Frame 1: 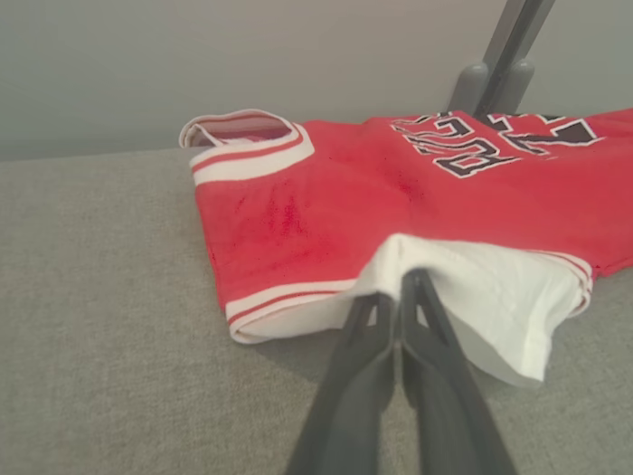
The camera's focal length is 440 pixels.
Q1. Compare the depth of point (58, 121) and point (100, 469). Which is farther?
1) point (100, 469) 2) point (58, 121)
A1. 2

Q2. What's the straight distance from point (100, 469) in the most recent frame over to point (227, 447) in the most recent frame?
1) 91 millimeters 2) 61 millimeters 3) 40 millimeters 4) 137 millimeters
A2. 3

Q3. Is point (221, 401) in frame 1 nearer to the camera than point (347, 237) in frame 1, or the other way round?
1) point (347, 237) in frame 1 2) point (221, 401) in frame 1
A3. 2

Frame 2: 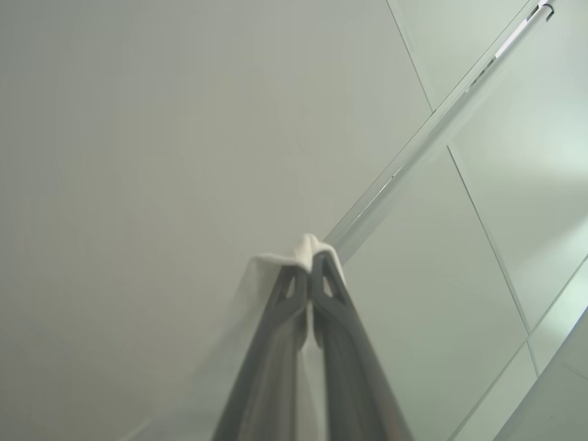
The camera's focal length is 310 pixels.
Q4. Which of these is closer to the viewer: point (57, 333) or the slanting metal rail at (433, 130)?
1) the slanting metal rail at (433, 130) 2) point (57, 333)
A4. 2

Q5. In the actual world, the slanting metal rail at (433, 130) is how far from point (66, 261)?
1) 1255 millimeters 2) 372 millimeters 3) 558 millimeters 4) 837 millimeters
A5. 3

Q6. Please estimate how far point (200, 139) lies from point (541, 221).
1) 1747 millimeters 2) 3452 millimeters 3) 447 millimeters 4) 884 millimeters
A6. 4

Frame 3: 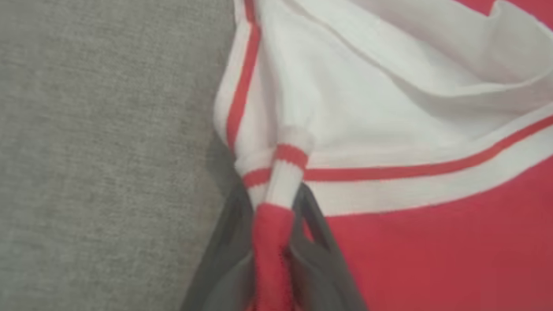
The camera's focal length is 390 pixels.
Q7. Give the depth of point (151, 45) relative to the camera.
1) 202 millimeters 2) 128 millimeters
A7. 2

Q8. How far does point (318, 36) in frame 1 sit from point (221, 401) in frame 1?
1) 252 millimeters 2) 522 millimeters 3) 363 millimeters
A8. 3

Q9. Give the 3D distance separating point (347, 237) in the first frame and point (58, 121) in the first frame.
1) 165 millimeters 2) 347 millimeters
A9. 2

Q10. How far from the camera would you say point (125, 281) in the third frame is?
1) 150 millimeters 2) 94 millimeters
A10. 2

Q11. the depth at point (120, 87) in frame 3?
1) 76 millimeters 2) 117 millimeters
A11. 2

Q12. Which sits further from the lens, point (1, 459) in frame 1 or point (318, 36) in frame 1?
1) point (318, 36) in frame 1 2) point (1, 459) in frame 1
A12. 1

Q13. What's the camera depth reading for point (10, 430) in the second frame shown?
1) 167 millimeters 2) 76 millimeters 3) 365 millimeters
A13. 3

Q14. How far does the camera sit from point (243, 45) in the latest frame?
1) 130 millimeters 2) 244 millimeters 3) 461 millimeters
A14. 1

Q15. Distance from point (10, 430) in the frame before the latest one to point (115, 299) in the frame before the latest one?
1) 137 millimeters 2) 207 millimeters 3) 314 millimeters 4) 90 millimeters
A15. 2

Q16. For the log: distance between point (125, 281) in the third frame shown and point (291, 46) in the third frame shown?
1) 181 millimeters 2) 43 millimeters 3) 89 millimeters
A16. 3

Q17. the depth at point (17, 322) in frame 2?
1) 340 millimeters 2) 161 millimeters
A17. 1

